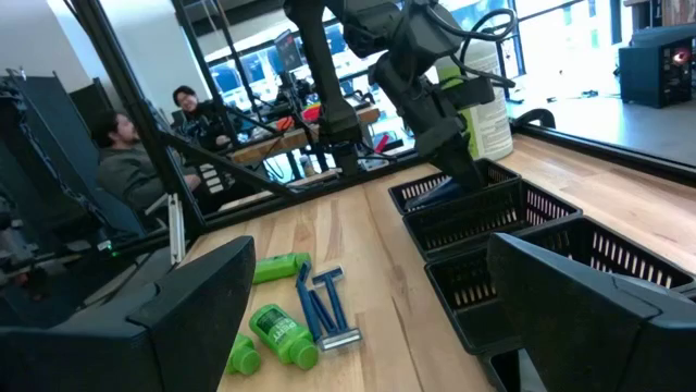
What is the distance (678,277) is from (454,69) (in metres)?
0.455

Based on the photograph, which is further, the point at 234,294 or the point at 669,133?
the point at 669,133

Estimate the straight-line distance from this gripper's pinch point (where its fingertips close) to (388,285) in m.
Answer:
0.310

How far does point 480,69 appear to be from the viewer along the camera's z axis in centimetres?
59.7

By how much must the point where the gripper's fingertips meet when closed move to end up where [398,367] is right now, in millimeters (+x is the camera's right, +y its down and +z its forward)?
(33, 126, 188)

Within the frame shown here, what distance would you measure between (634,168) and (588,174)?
0.052 m

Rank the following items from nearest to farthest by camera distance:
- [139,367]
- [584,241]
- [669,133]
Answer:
[139,367]
[584,241]
[669,133]

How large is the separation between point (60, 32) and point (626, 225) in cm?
395.6

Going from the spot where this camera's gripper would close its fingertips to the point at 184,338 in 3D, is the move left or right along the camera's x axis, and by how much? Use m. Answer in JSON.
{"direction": "left", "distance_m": 0.042}

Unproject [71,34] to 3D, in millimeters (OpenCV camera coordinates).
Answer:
(-2318, -1355, 2966)

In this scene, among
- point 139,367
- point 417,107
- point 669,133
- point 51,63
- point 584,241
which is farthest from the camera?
point 51,63

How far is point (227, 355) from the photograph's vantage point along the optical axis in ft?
0.291

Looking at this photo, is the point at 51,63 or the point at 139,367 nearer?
the point at 139,367

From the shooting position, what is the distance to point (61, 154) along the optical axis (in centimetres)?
242.0

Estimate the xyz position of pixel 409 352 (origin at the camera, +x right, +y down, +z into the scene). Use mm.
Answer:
(55, 136, 308)

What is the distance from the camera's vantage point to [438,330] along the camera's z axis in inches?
12.59

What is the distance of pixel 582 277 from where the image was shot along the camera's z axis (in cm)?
7.5

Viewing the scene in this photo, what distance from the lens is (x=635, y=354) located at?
61 mm

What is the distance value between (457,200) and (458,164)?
44 millimetres

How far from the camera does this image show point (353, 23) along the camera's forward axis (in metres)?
0.448

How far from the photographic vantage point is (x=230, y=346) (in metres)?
0.090

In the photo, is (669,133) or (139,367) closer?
(139,367)

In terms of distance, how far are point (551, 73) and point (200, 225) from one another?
4.517m

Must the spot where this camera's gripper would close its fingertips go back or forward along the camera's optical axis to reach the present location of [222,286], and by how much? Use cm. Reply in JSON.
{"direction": "back", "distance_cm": 2.6}

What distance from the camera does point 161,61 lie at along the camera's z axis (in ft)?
10.756

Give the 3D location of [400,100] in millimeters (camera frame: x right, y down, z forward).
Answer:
(67, -116, 437)

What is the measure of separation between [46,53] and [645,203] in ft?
12.993
